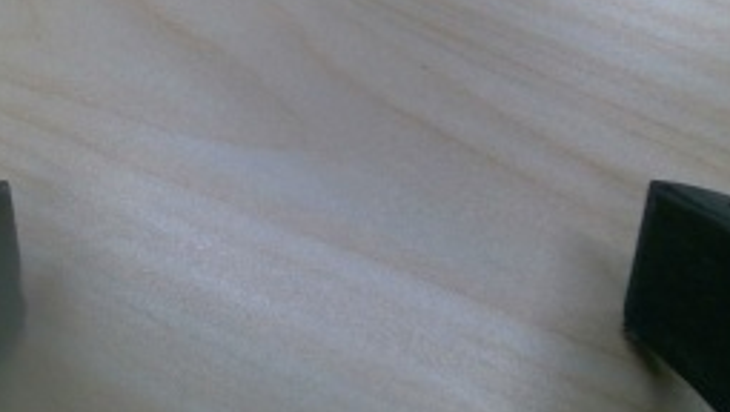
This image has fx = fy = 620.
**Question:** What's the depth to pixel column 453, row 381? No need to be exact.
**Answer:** 114 millimeters.

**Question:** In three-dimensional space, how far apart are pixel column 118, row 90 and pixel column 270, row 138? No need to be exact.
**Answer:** 35 millimeters.

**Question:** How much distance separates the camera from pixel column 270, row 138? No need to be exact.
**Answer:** 126 millimeters.

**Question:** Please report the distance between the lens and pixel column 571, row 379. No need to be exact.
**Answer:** 117 millimeters.

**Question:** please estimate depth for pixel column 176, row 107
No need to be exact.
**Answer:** 127 millimeters.

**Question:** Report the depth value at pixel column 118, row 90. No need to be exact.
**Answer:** 127 millimeters.

